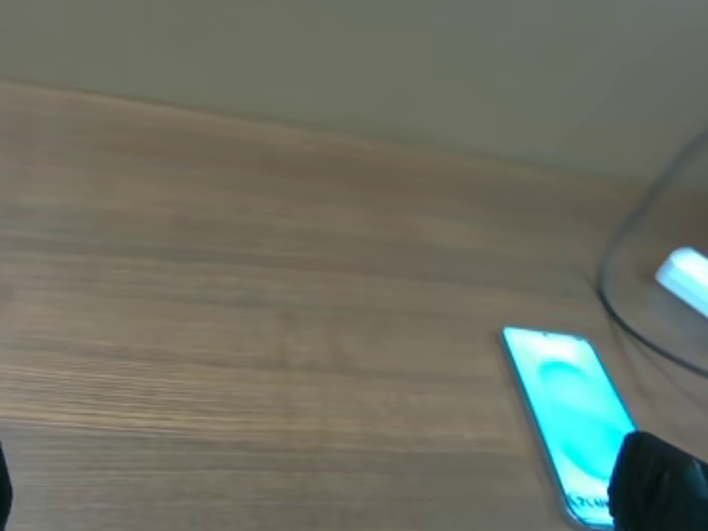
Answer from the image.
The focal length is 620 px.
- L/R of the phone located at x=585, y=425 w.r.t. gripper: right
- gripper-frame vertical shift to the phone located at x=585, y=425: 0.193 m down
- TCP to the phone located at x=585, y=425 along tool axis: 0.223 m
